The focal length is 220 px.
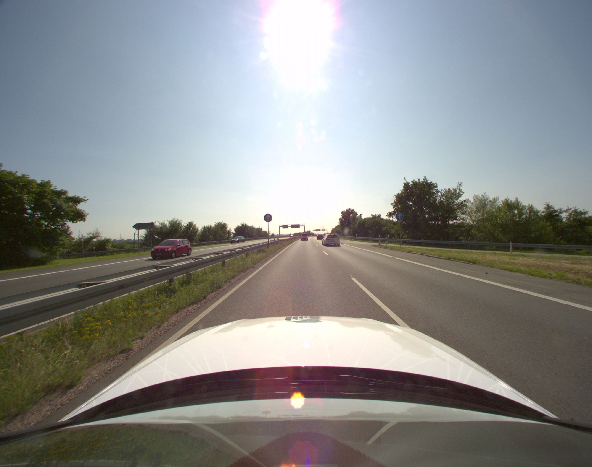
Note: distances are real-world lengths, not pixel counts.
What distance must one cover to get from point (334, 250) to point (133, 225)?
2229 cm

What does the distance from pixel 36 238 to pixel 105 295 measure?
1855 centimetres

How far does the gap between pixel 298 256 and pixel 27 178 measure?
759 inches

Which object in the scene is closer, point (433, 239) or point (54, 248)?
point (54, 248)

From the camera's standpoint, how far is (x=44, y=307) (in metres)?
2.85

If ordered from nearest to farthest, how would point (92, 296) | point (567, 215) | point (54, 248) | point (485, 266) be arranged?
point (92, 296), point (485, 266), point (54, 248), point (567, 215)

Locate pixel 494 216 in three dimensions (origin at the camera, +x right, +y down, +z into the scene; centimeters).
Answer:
(2294, -182, 2619)

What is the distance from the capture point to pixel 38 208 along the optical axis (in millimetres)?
14543

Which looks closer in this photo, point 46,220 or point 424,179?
point 46,220

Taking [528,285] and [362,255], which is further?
[362,255]

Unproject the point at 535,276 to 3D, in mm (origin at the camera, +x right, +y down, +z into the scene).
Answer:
(8003, 1473, 7521)

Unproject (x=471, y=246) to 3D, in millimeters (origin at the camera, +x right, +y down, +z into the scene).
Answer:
(18837, 1521, 24429)

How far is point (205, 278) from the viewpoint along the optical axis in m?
6.57

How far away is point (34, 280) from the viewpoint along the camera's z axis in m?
9.22

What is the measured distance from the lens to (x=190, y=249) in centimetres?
1952

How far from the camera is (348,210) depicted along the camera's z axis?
6950cm

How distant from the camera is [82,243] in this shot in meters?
28.0

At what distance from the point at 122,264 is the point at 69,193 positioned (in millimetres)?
7927

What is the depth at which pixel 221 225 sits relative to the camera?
5850cm

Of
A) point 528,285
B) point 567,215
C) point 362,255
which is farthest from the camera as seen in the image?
point 567,215

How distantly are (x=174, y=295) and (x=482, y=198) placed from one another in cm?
4743

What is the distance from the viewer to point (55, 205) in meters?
15.3

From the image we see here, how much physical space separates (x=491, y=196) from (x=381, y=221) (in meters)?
17.8
